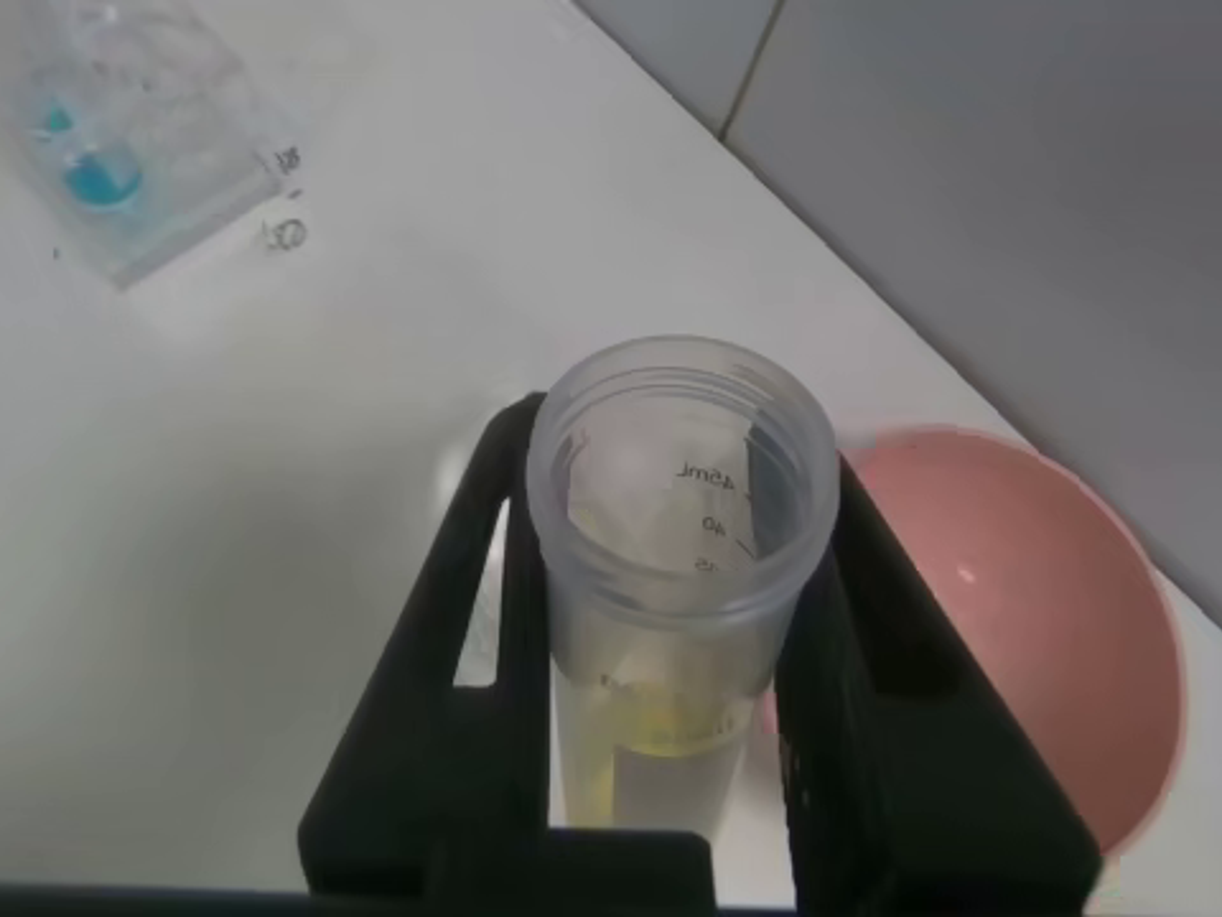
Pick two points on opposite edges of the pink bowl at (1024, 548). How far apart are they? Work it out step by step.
True size ≈ 13.0 cm
Edges: (943, 430), (1169, 771)
Size in the image = √((1169 - 943)² + (771 - 430)²) = 409 px
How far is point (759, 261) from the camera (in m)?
0.389
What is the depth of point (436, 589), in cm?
8.9
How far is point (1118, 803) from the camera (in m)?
0.262
